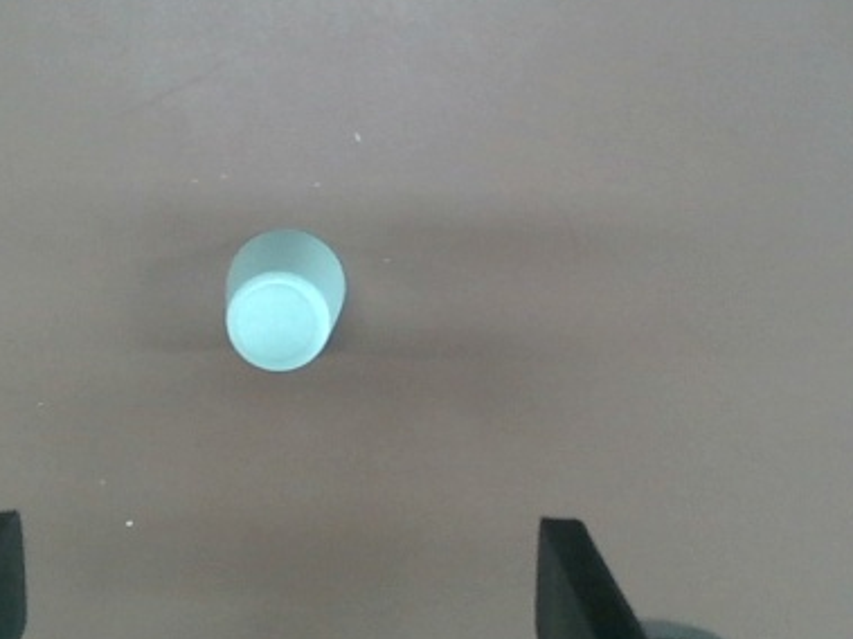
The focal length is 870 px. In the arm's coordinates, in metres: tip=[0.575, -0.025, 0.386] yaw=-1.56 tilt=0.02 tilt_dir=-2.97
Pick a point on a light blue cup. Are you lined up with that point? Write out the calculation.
Light blue cup: at (284, 280)
Going straight down, the gripper lands at: (322, 232)
Error right in the picture ≈ -0.019 m
Error up in the picture ≈ -0.013 m
Picture right, in the arm's axes = (cos(yaw), sin(yaw)) = (cos(-1.56), sin(-1.56)) = (0.011, -1.000)
Picture up, in the arm's axes = (-sin(yaw), cos(yaw)) = (1.000, 0.011)
Move = error right · picture right + error up · picture up = -0.019 · (0.011, -1.000) + (-0.013) · (1.000, 0.011) = (-0.013, 0.019) m
Target = tip + move = (0.575, -0.025) + (-0.013, 0.019) = (0.562, -0.006) m
Length of the move = √((-0.013)² + 0.019²) = 0.023 m
Lined up (within 0.02 m)? 0.023 ≥ 0.02, so no
